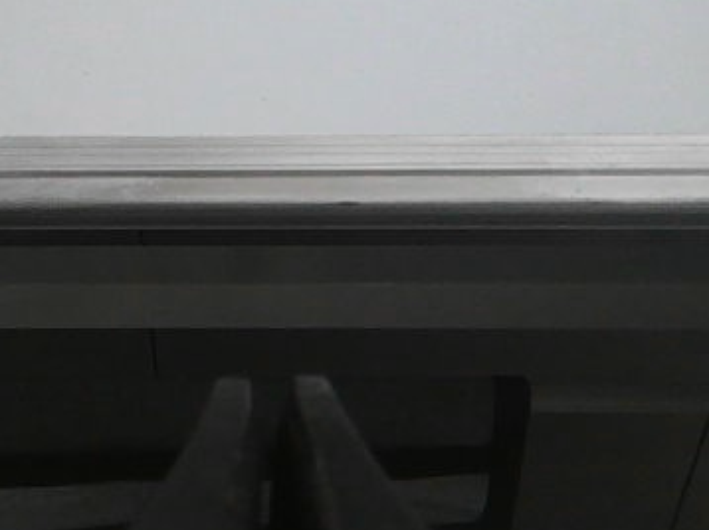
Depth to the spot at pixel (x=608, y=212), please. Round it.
~9in.
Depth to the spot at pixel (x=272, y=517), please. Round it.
~4in.
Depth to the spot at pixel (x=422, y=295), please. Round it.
~10in.
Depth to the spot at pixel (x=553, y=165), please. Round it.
~9in.
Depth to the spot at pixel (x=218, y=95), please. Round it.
~9in.
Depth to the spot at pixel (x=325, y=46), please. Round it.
~10in.
